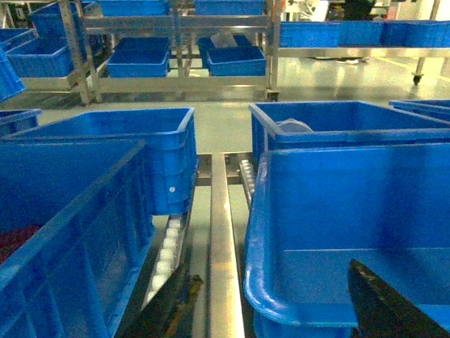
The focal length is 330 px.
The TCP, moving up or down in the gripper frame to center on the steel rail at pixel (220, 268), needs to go 9 in down.
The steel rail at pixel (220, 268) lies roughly 14 in from the fingertips.
